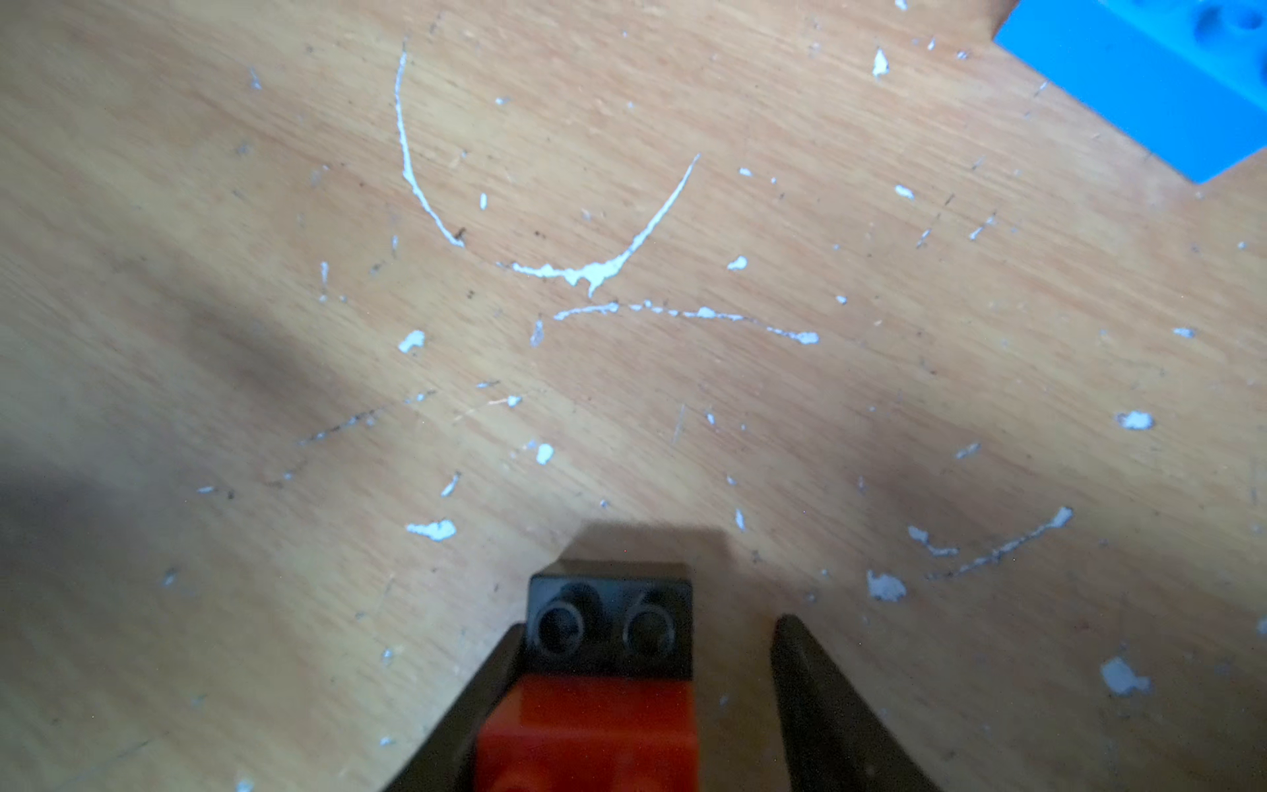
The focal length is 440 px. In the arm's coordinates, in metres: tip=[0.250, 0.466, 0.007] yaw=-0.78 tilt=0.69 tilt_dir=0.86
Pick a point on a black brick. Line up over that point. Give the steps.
Black brick: pixel (611, 626)
Where the gripper would land: (642, 645)
Offset right in the picture ≈ -0.005 m
Offset up in the picture ≈ 0.006 m
Picture right, in the arm's axes = (cos(yaw), sin(yaw)) = (cos(-0.78), sin(-0.78)) = (0.711, -0.703)
Picture up, in the arm's axes = (-sin(yaw), cos(yaw)) = (0.703, 0.711)
Move = offset right * picture right + offset up * picture up = -0.005 * (0.711, -0.703) + 0.006 * (0.703, 0.711) = (0.001, 0.008) m
Goal = tip + move = (0.250, 0.466) + (0.001, 0.008) = (0.251, 0.474) m
Length of the move = sqrt(0.001^2 + 0.008^2) = 0.008 m
Lined up before moving (within 0.02 m)? 0.008 < 0.02, so yes
